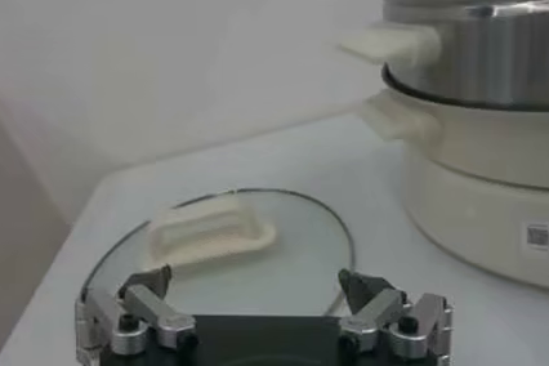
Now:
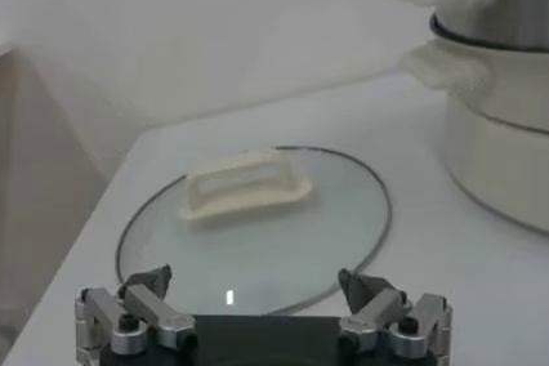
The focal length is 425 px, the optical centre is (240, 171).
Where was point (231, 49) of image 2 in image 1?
[194, 90]
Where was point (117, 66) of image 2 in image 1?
[80, 108]
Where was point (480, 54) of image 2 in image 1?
[429, 107]
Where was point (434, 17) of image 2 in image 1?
[386, 68]
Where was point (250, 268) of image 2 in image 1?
hidden
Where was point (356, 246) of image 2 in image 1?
[321, 289]
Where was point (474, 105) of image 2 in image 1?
[428, 153]
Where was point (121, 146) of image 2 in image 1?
[85, 188]
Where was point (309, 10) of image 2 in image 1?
[270, 53]
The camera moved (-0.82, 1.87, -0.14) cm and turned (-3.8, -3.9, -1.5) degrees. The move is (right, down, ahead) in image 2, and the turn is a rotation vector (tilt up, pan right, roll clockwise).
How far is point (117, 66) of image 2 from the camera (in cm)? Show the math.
In image 1: (80, 108)
Lens distortion: small
Without the rotation = (80, 108) rotated by (3.8, 3.9, 1.5) degrees = (113, 77)
Parallax in y = 77 - 66 = 11 px
Pixels from centre = 77 - 171 = -94 px
Depth = (focal length * move down - pixels from centre * move ahead) / parallax = (425 * 1.87 - (-94) * (-0.14)) / 11 = (794.75 - 13.16) / 11 = 781.59 / 11 = 71.1 cm
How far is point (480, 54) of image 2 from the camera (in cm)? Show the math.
In image 1: (429, 107)
Lens distortion: small
Without the rotation = (429, 107) rotated by (3.8, 3.9, 1.5) degrees = (469, 81)
Parallax in y = 81 - 54 = 27 px
Pixels from centre = 81 - 171 = -90 px
Depth = (focal length * move down - pixels from centre * move ahead) / parallax = (425 * 1.87 - (-90) * (-0.14)) / 27 = (794.75 - 12.6) / 27 = 782.15 / 27 = 29.0 cm
